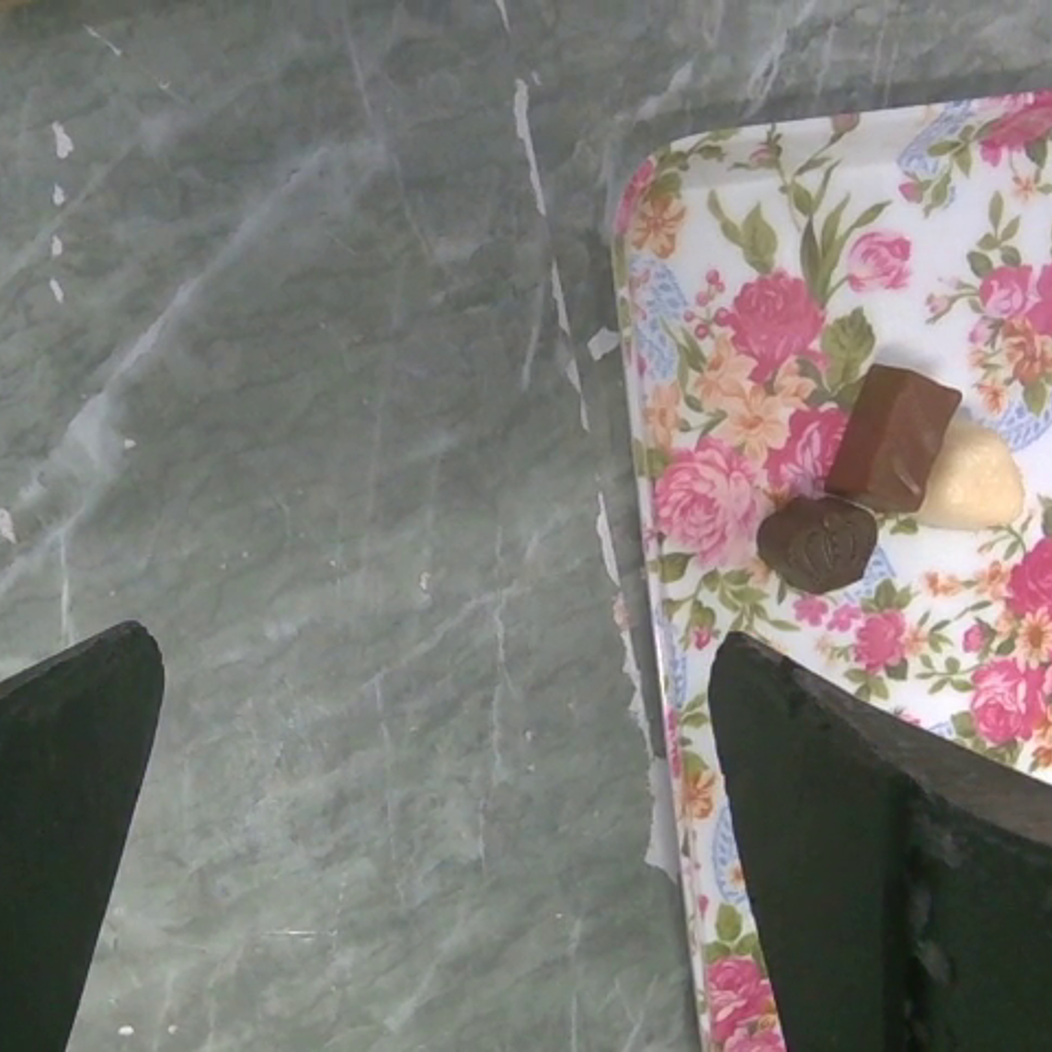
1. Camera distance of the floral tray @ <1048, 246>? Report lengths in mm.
Approximately 257 mm.
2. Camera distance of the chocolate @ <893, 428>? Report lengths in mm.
Approximately 240 mm.
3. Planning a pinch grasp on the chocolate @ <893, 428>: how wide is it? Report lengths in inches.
Approximately 0.9 in.
